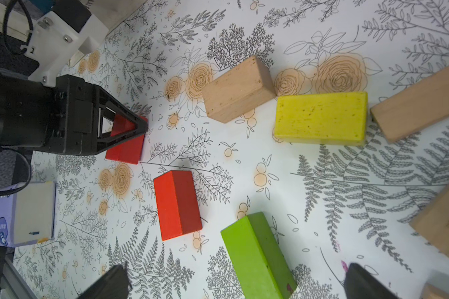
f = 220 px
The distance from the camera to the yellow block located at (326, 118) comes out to 0.153 m.
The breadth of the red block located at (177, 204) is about 0.041 m.
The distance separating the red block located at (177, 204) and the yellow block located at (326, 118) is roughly 0.151 m.
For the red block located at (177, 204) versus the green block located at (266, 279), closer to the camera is the green block.
